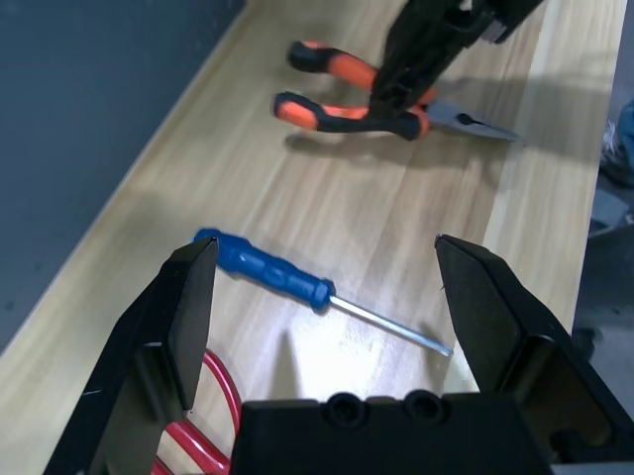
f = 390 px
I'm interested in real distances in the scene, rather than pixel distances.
[INFO] the spot at pixel (631,254) to the spot at pixel (102,435) straight line: 385 millimetres
[INFO] the spot at pixel (405,102) / the red-handled scissors at pixel (202,436) distance: 224 millimetres
[INFO] camera depth of the red-handled scissors at pixel (202,436): 220 millimetres
[INFO] 3D distance between the spot at pixel (127,96) and the spot at pixel (65,191): 80 millimetres
[INFO] camera depth of the spot at pixel (102,435): 62 millimetres
[INFO] the spot at pixel (155,153) camera depth: 304 millimetres
[INFO] the spot at pixel (405,102) depth value: 225 millimetres
